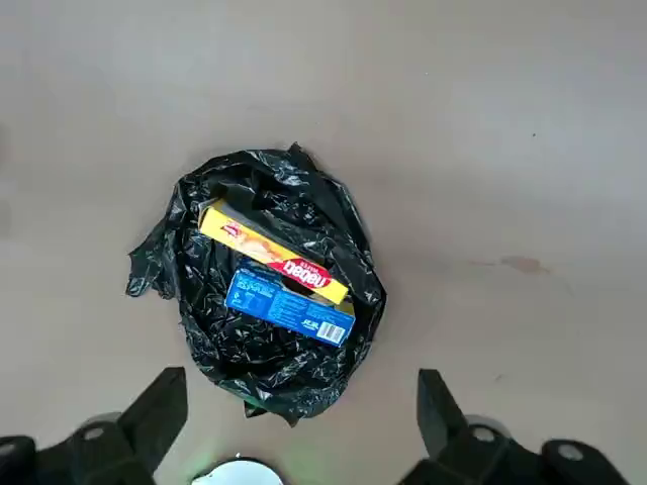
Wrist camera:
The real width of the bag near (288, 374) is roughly 36.1 centimeters.
